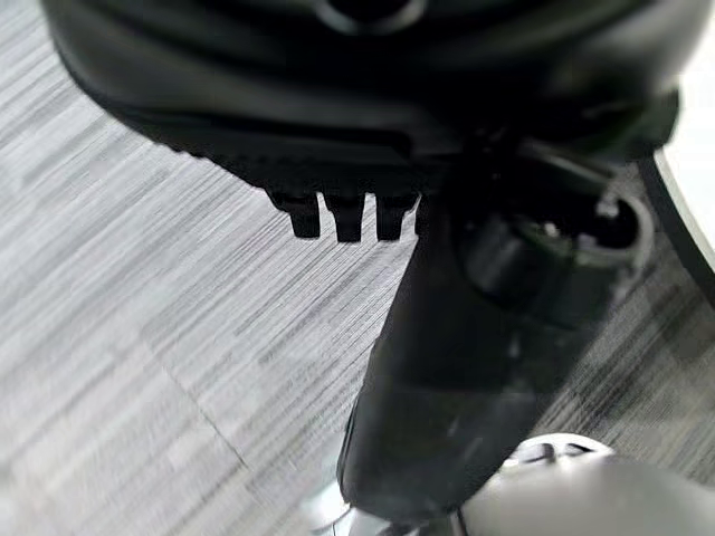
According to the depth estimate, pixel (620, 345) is 59.1 centimetres from the camera.
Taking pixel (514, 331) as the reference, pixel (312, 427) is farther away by 53.3 centimetres.
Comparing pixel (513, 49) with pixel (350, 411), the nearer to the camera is pixel (513, 49).
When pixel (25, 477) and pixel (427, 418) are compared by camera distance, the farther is pixel (25, 477).
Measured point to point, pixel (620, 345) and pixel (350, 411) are 48.1 centimetres apart.
